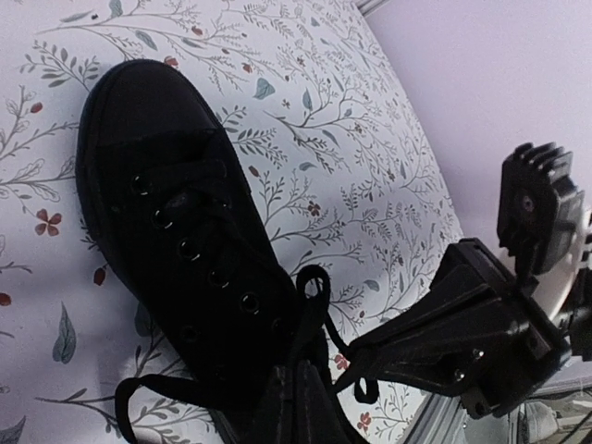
camera to the surface at [269, 228] distance pls
Report lengths in cm. Just the number.
21.6
What distance separates the surface at [144, 24] from the camera? Report lengths in cm. Just the number.
18.7
Work out which of the surface at [41, 57] and the surface at [472, 425] is closer to the camera.
surface at [41, 57]
Could you check if the surface at [189, 326] is closer to the camera than 5 centimetres? Answer yes or no.
no
